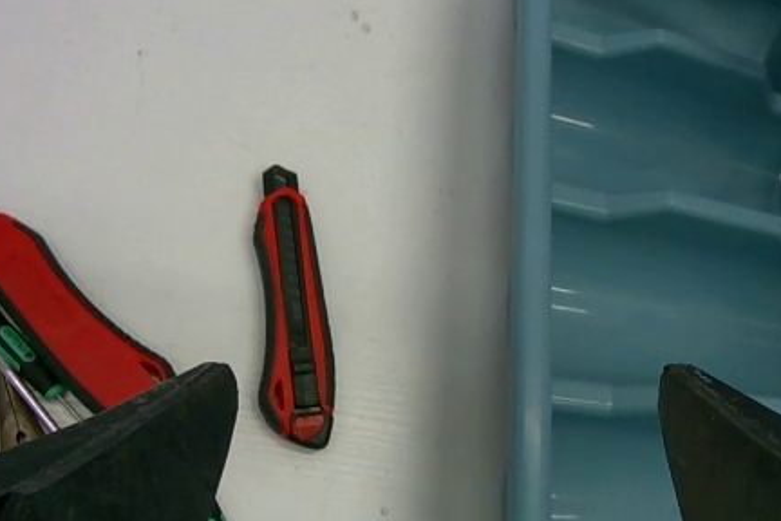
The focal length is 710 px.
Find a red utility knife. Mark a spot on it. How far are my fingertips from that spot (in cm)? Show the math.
Where the fingertips would meet: at (444, 376), depth ≈ 14.9 cm
Red utility knife: at (297, 388), depth ≈ 36.1 cm
Forward = object depth - fingertip depth = 36.1 - 14.9 = 21.2 cm
Right of the fingertips ≈ -8.4 cm
Down from the fingertips ≈ 2.9 cm
Straight-line distance = √(forward² + right² + down²) = √(21.2² + (-8.4)² + 2.9²) = 23.0 cm
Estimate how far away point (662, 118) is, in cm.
50.8
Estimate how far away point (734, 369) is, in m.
0.484
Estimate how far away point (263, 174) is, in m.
0.398
